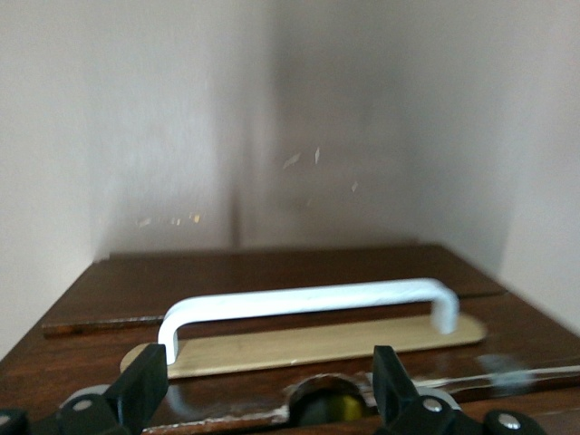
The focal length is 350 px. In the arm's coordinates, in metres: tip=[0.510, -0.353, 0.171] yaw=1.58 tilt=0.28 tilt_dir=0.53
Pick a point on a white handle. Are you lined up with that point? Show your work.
White handle: pixel (255, 304)
Going straight down, the gripper lands at: (253, 227)
Offset right in the picture ≈ -0.005 m
Offset up in the picture ≈ 0.013 m, after correcting for the viewing angle (in raw pixels, the point is below the landing spot)
Picture right, in the arm's axes = (cos(yaw), sin(yaw)) = (cos(1.58), sin(1.58)) = (-0.009, 1.000)
Picture up, in the arm's axes = (-sin(yaw), cos(yaw)) = (-1.000, -0.009)
Move = offset right · picture right + offset up · picture up = -0.005 · (-0.009, 1.000) + 0.013 · (-1.000, -0.009) = (-0.013, -0.005) m
Target = tip + move = (0.510, -0.353) + (-0.013, -0.005) = (0.497, -0.358) m
Distance to move = √((-0.013)² + (-0.005)²) = 0.014 m
Lined up (within 0.02 m)? 0.014 < 0.02, so yes
